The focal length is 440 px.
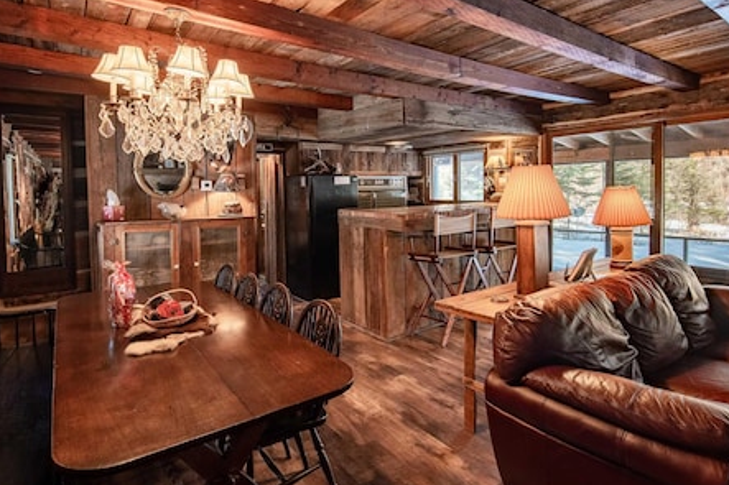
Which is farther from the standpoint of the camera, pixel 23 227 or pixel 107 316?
pixel 23 227

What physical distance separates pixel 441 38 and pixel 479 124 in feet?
6.36

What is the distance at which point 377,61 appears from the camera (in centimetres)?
270

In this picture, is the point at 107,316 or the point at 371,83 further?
the point at 371,83

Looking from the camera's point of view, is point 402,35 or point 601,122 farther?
point 601,122

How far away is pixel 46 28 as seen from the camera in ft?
7.67

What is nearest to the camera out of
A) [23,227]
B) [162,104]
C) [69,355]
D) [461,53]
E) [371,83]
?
[69,355]

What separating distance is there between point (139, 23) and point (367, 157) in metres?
4.47

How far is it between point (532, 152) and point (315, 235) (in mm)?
3163

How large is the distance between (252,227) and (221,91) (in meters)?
2.43

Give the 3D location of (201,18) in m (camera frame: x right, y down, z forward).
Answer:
(-0.79, -1.10, 2.09)

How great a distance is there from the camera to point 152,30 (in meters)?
2.66

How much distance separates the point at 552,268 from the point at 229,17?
4822mm

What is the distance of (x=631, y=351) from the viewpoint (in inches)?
78.9

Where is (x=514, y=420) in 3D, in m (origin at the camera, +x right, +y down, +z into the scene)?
(0.65, 0.75, 1.91)

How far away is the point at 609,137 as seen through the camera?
5.19 metres

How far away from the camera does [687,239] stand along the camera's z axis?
446cm

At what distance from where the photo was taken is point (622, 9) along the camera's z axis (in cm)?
220

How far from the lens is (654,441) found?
1.45 meters

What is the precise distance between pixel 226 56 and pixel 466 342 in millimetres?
2407

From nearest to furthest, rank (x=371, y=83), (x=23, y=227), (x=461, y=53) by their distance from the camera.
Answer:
(x=461, y=53) < (x=371, y=83) < (x=23, y=227)

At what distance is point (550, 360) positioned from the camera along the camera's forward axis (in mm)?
1873

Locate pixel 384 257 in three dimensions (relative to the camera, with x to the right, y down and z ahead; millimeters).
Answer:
(206, 123, 4181)
